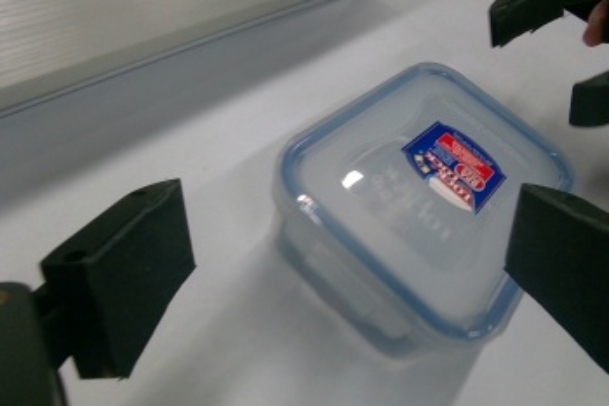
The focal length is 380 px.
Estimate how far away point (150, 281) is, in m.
0.082
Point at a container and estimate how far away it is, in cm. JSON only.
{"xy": [401, 176], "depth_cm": 13.9}
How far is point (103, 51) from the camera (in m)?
0.182
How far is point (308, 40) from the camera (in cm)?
26.1
